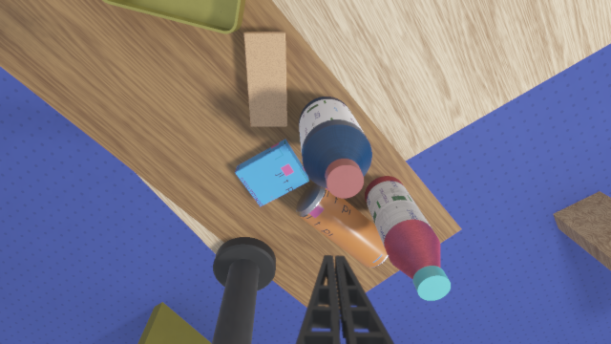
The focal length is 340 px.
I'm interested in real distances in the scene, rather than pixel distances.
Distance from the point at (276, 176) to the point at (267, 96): 99 millimeters
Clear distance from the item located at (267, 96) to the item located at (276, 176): 23 millimeters
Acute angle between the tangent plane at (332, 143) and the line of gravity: 32°
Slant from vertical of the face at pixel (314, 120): 0°
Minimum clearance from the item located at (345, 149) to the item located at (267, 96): 14 millimeters
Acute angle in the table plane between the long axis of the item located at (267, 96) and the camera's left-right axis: 90°
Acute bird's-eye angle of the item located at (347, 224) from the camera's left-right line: 43°
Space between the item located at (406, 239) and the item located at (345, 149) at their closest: 71 millimeters
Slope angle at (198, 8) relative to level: 0°
